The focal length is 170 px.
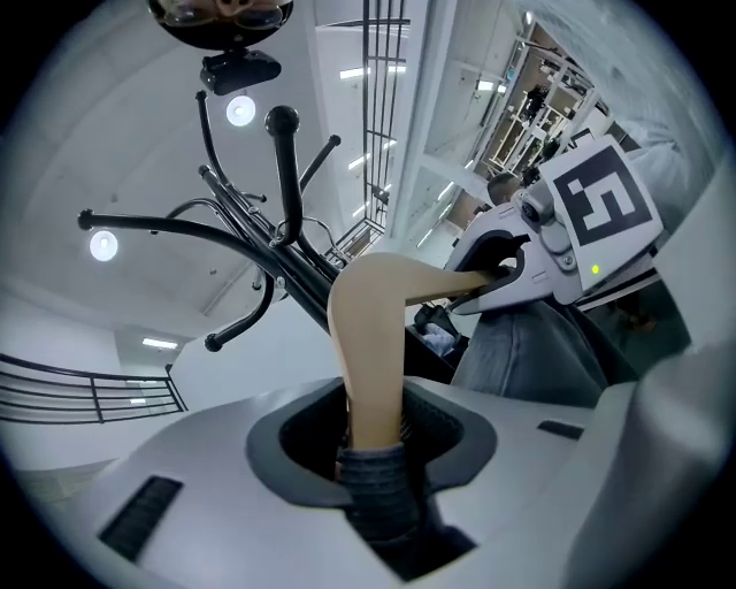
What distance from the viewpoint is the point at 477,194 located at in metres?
2.32

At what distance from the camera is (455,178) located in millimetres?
2393

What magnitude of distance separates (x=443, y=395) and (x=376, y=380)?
3.7cm

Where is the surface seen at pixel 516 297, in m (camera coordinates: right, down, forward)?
(0.125, 0.002, 0.120)

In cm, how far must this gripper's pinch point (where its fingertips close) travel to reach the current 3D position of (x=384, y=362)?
1.9

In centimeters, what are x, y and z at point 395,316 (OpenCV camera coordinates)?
(1.7, 1.4, 10.9)

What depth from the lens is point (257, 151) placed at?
280.7 cm

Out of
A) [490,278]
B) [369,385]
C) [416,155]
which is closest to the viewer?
[369,385]

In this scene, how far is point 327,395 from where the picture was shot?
0.08m

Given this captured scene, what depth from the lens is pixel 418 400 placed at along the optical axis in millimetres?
79

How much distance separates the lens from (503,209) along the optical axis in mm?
126

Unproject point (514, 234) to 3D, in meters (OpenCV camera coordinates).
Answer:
(0.126, -0.052, 0.119)

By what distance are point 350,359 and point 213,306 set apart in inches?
257.93

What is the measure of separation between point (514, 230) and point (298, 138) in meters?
4.89

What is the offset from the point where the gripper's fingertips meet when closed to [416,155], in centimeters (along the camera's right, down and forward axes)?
(87.7, -257.3, 248.7)

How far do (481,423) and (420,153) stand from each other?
12.041 feet

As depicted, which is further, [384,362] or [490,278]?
[490,278]

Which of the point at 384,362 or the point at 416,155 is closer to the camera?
the point at 384,362

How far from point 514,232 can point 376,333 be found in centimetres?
14.4

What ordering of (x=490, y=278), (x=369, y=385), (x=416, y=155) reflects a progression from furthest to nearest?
(x=416, y=155)
(x=490, y=278)
(x=369, y=385)

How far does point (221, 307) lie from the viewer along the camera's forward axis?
15.027 feet

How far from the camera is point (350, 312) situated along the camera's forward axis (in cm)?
10.3

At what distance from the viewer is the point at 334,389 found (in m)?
0.09

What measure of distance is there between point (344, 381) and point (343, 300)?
1.87 inches
